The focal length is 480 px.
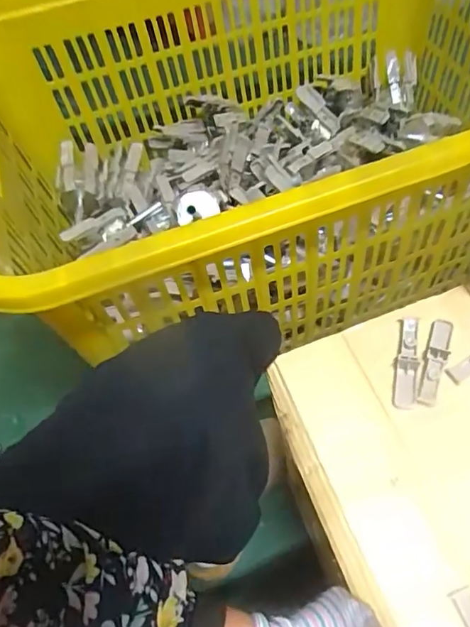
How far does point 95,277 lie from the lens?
1.445 feet

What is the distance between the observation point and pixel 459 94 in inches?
34.42

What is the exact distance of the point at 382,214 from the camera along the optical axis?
552 millimetres

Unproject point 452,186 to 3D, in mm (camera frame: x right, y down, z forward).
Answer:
(257, -145, 553)

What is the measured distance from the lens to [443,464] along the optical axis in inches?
15.90

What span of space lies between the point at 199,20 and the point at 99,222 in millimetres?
418

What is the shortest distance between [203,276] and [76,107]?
511 millimetres

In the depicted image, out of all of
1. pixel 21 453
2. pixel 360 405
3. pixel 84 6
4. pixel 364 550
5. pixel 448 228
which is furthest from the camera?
pixel 84 6

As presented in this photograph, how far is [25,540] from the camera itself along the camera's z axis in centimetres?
28.2

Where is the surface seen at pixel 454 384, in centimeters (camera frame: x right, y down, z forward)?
(21.3, 7.0, 43.8)

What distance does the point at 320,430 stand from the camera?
439 millimetres

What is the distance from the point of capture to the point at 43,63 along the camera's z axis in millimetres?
801

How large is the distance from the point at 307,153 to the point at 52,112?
1.403ft

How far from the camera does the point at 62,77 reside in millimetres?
825

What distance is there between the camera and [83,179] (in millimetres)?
842

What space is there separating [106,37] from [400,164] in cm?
55.9

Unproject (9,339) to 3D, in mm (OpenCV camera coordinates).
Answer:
(-392, 53, 909)

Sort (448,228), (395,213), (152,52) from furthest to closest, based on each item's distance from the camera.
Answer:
(152,52), (448,228), (395,213)

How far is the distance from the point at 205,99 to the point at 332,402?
656mm

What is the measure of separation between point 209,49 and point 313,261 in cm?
54.0

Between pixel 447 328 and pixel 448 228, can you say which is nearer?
pixel 447 328

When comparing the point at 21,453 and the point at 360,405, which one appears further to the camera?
the point at 21,453

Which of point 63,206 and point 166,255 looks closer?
point 166,255
